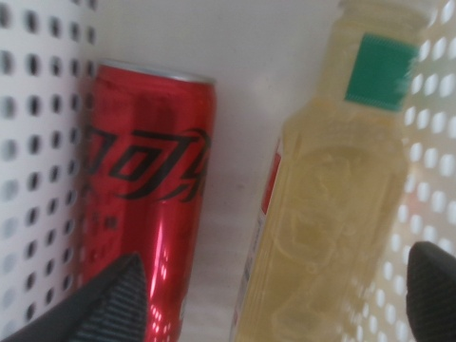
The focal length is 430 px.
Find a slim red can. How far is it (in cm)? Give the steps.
Location: (147, 180)
Edges: (85, 198), (200, 209)
Size in pixels = √((200 − 85)² + (209 − 198)²) = 116 px
True size ≈ 5.6 cm
Depth = focal length × true size / size in pixels = 430 × 5.6 / 116 = 20.8 cm
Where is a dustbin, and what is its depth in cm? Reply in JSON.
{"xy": [19, 142], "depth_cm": 17.5}
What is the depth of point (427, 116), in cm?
20.0
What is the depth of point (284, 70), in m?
0.237
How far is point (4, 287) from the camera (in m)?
0.183
